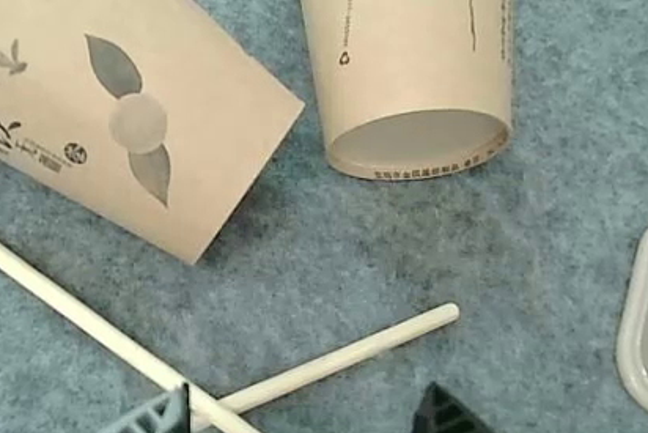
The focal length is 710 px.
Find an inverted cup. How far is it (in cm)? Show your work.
Position in the image: (414, 38)
Endpoints: (309, 46), (511, 46)
Span in pixels = 511 - 309 = 202 px
True span ~ 5.1 cm
Distance = focal length * true span / span in pixels = 710 * 5.1 / 202 = 17.9 cm
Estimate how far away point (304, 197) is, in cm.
20.4
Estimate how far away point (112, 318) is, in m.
0.188
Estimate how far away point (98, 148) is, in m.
0.154
